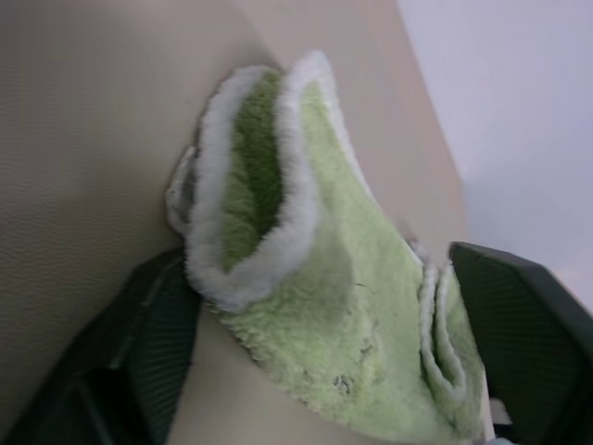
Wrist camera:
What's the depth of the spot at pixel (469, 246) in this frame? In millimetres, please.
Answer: Around 96 mm.
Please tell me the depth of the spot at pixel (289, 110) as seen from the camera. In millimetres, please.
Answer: It's roughly 103 mm from the lens.
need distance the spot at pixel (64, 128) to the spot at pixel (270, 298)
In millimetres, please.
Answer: It's about 55 mm.
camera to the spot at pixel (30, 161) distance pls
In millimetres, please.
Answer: I'd estimate 67 mm.
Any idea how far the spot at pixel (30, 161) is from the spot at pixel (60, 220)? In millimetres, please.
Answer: Close to 12 mm.
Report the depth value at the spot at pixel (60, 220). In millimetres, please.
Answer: It's about 70 mm away.
